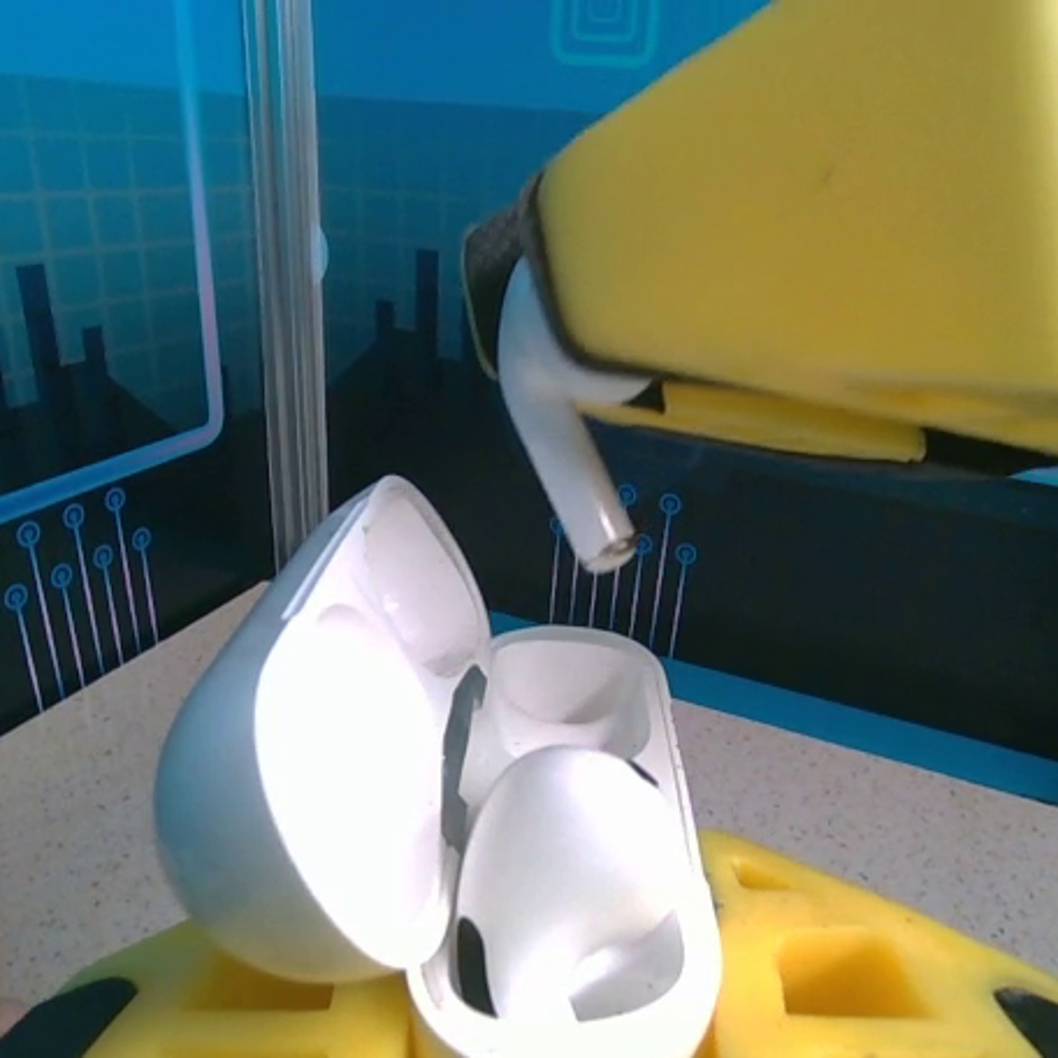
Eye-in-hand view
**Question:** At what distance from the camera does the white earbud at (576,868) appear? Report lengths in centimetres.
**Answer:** 5.6

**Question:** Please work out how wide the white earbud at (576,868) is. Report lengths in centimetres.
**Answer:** 1.5

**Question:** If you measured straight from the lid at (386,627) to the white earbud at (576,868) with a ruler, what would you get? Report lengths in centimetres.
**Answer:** 2.6

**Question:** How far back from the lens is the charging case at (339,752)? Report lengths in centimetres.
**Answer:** 5.6

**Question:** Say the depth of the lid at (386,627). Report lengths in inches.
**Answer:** 2.9

